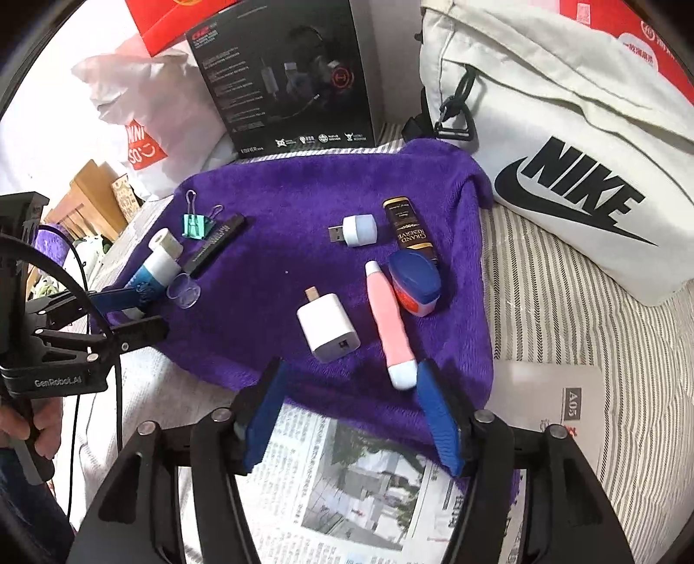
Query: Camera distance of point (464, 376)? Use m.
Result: Around 0.111 m.
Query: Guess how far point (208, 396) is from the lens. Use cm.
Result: Somewhere near 16.3 cm.
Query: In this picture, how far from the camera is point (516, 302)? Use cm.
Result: Looks like 16.2 cm.
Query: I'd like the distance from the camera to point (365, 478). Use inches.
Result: Around 4.9 in.
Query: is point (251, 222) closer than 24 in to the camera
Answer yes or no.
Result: Yes.
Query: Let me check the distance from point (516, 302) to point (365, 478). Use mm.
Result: It comes to 150 mm.
